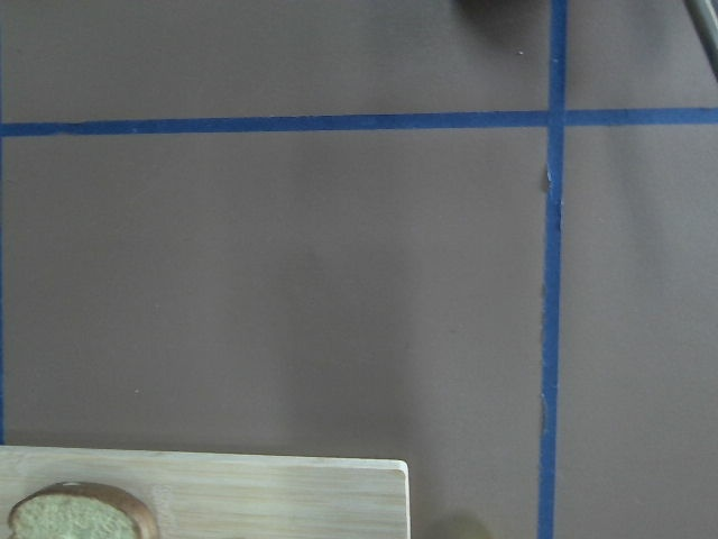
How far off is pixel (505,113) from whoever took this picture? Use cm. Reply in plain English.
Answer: Pixel (505,113) sits about 33.7 cm away.
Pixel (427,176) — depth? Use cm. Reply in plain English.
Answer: Close to 34.6 cm.
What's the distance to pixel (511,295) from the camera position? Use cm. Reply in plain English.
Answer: Roughly 34.1 cm from the viewpoint.
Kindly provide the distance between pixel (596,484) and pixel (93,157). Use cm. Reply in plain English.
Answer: Roughly 41.6 cm in a straight line.
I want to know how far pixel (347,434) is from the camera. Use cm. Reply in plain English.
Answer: 36.0 cm, roughly.
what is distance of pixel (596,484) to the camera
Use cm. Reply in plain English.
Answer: Somewhere near 33.8 cm.
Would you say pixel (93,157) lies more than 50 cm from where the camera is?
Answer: Nope.
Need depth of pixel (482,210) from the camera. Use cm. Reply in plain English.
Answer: The depth is 34.1 cm.
